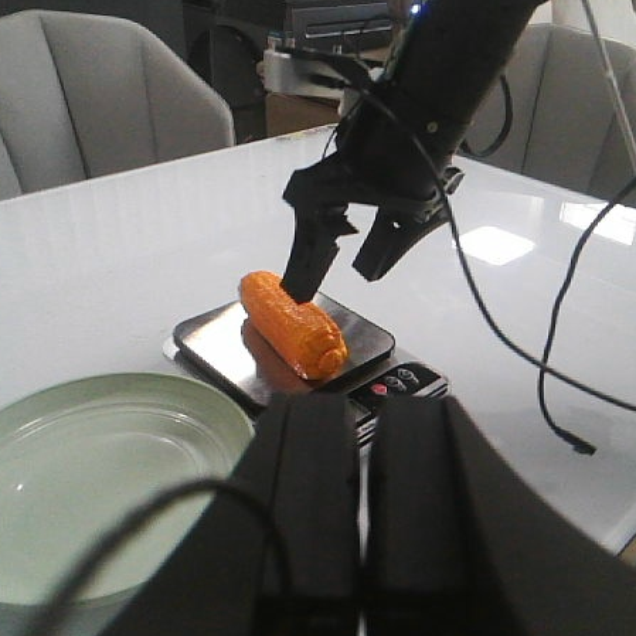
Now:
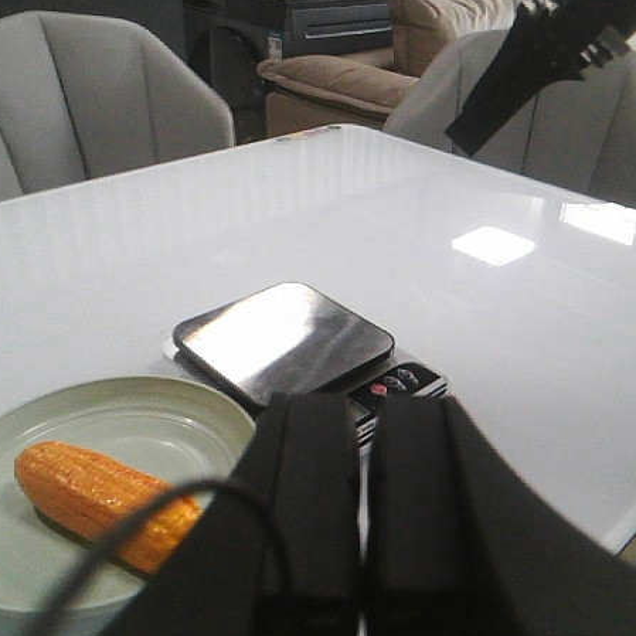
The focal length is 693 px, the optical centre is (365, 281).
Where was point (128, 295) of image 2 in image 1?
[127, 293]
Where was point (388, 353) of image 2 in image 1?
[389, 353]
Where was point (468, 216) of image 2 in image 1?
[467, 215]
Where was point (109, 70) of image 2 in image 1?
[109, 69]
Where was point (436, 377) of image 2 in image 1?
[437, 377]
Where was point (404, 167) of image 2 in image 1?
hidden
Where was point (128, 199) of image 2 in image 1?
[127, 197]
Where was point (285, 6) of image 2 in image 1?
[285, 5]
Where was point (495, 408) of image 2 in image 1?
[494, 407]
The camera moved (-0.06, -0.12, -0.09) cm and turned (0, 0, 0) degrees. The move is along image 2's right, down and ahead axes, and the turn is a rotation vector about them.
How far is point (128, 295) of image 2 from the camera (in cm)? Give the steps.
Match in image 1: (127, 293)
Lens distortion: small
Without the rotation = (127, 293) rotated by (0, 0, 0) degrees = (127, 293)
Shift in y = 293 - 295 = -2 px, too small to triangulate
Depth by eye ~ 68.2 cm
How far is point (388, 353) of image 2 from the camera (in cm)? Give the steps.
Match in image 1: (389, 353)
Lens distortion: small
Without the rotation = (389, 353) rotated by (0, 0, 0) degrees = (389, 353)
Shift in x = 389 - 388 = 1 px, too small to triangulate
Depth by eye ~ 55.2 cm
